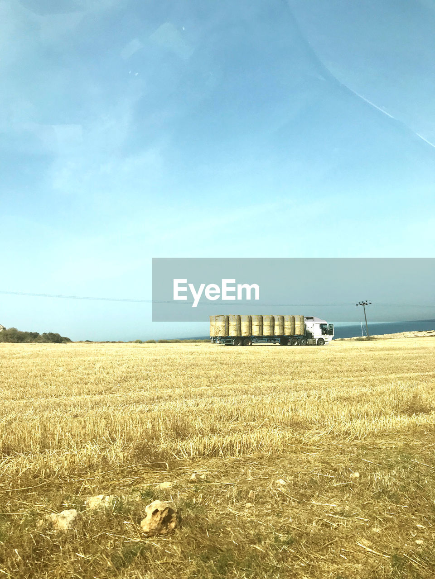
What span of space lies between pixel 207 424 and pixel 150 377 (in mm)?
11559

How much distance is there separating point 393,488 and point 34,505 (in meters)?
4.36

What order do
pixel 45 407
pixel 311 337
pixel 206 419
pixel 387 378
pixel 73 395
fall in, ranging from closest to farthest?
pixel 206 419 → pixel 45 407 → pixel 73 395 → pixel 387 378 → pixel 311 337

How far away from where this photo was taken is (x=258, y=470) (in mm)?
6141

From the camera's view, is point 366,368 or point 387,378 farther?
point 366,368

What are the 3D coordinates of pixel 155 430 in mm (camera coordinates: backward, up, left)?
(-8312, -2817, 1230)

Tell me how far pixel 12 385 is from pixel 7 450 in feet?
34.8

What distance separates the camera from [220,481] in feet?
18.7

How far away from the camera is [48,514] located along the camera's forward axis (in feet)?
15.4

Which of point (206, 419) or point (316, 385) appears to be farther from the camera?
point (316, 385)

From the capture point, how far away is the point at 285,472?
19.6 feet

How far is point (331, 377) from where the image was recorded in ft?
65.9

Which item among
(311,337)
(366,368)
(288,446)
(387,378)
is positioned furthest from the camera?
(311,337)

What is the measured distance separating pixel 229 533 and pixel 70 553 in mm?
1512

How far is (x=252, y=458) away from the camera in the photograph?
6.72 meters

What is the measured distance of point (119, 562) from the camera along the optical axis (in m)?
3.71

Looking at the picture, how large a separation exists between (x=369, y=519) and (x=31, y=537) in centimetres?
345

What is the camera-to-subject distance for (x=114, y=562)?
3.71 metres

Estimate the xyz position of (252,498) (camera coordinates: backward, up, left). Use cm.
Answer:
(-504, -253, -42)

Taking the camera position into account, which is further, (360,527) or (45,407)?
(45,407)

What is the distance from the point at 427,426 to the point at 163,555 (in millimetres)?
6815

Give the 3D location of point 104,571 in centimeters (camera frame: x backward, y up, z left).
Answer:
(-362, -244, 98)

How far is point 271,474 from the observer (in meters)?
5.95
